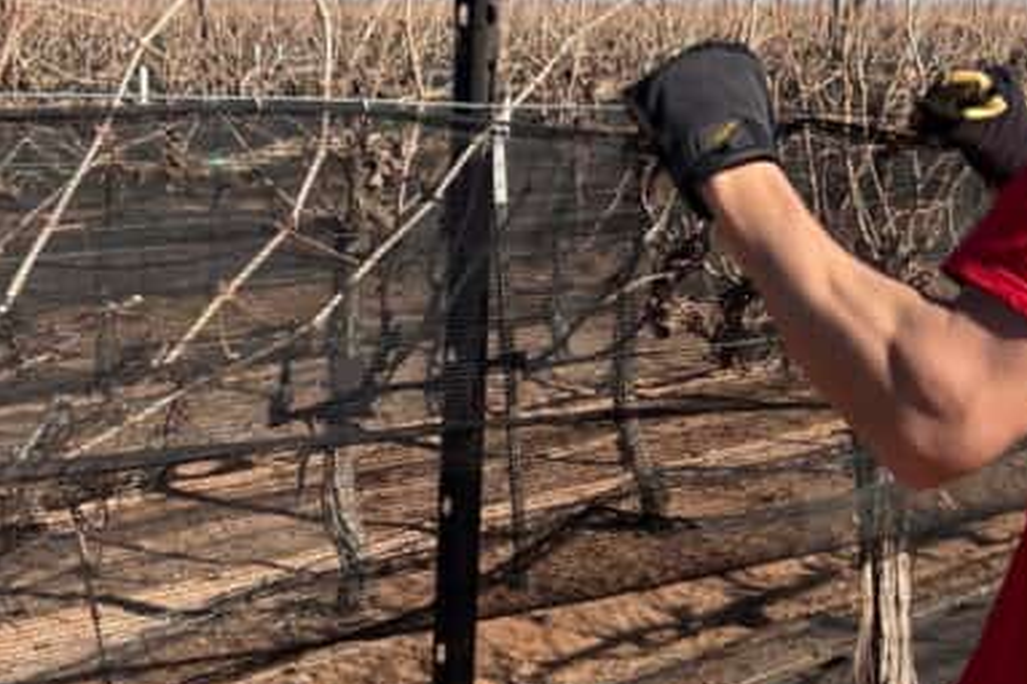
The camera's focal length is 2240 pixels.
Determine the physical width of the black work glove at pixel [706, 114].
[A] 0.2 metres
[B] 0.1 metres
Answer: [B] 0.1 metres
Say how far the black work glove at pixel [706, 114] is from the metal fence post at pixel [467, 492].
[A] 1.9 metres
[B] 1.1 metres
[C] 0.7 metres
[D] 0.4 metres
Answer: [C] 0.7 metres
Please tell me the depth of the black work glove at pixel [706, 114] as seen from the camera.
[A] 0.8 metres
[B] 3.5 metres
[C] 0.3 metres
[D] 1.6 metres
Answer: [D] 1.6 metres
